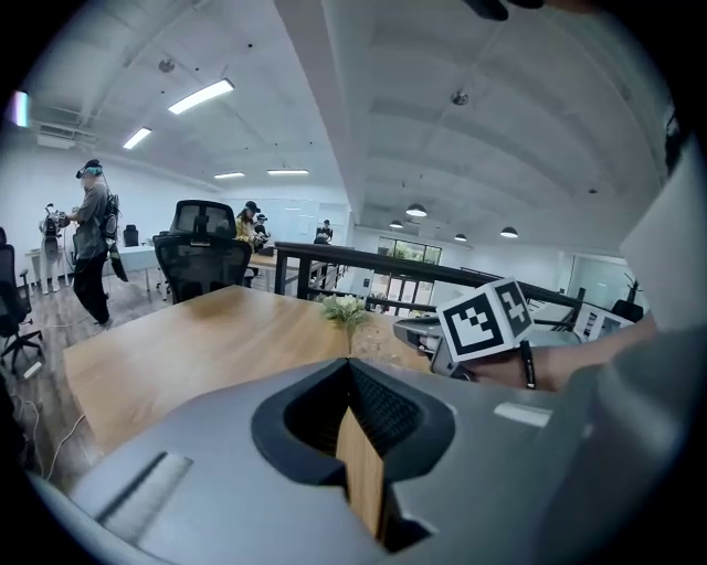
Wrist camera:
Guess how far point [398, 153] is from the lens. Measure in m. 3.745
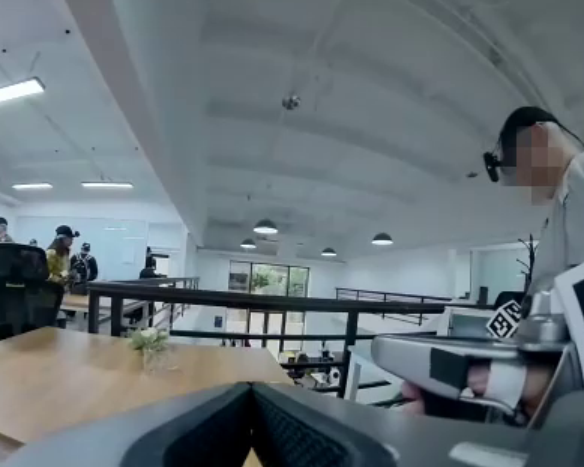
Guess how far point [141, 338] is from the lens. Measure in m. 0.768
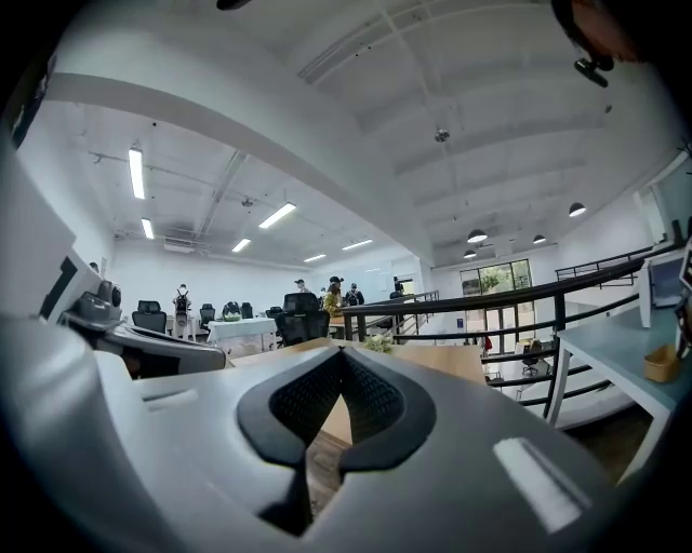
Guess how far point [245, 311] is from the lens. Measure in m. 5.190
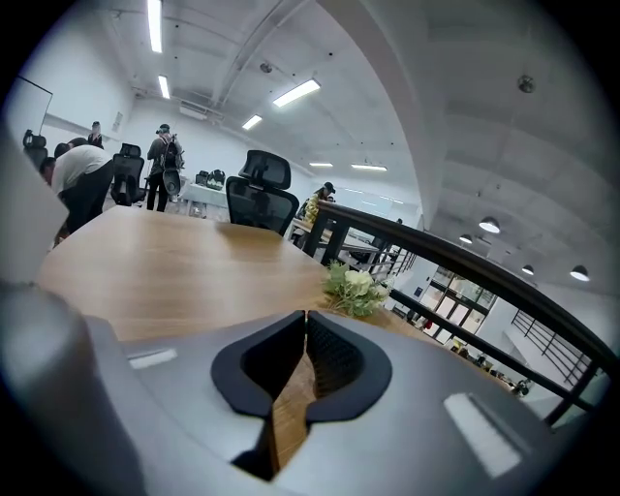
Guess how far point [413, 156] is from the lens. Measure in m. 1.650
